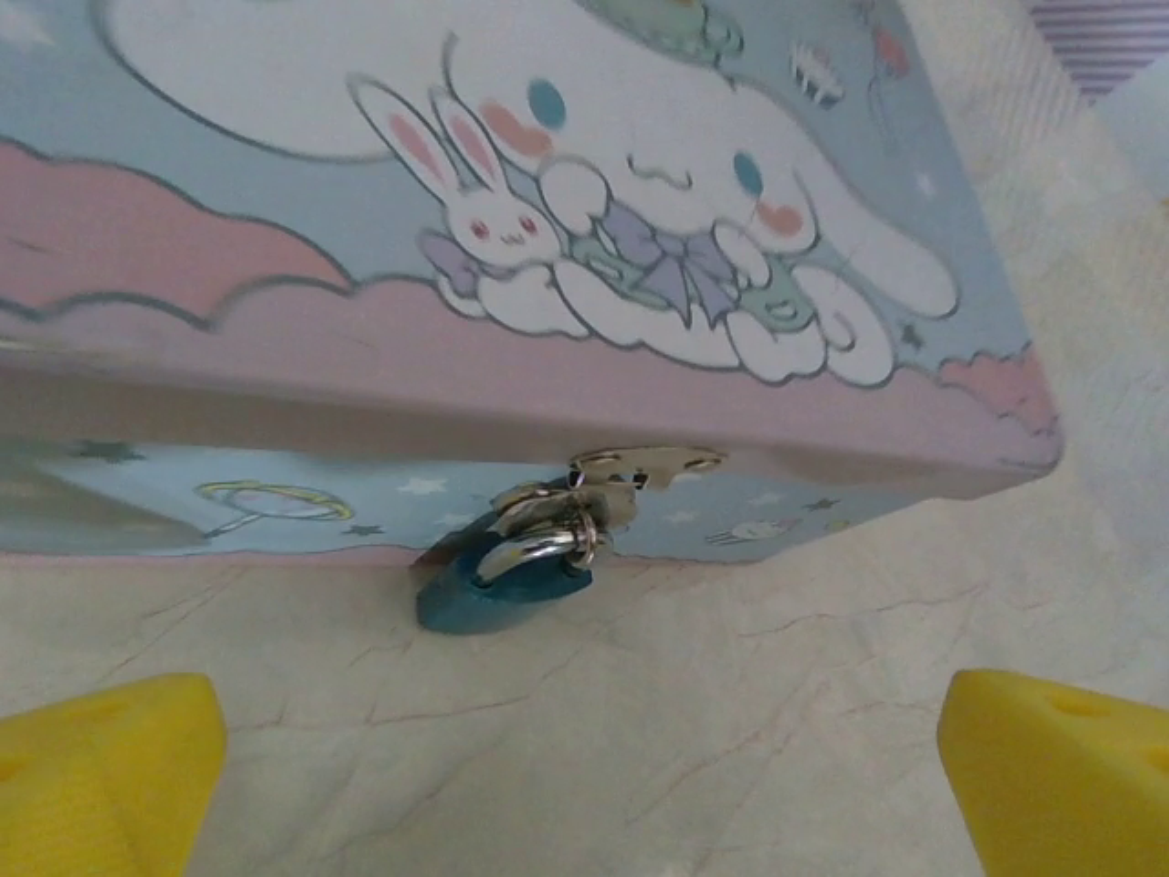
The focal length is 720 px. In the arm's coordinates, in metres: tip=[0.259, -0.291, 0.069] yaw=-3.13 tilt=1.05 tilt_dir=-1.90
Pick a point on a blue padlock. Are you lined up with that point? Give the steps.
Blue padlock: at (514, 569)
Spot straight below the gripper: (449, 745)
Offset right in the picture ~ -0.003 m
Offset up in the picture ~ 0.024 m
Picture right, in the arm's axes = (cos(yaw), sin(yaw)) = (cos(-3.13), sin(-3.13)) = (-1.000, -0.012)
Picture up, in the arm's axes = (-sin(yaw), cos(yaw)) = (0.012, -1.000)
Move = offset right * picture right + offset up * picture up = -0.003 * (-1.000, -0.012) + 0.024 * (0.012, -1.000) = (0.003, -0.024) m
Goal = tip + move = (0.259, -0.291) + (0.003, -0.024) = (0.262, -0.315) m
Length of the move = sqrt(0.003**2 + (-0.024)**2) = 0.024 m
Lined up (within 0.02 m)? 0.024 >= 0.02, so no
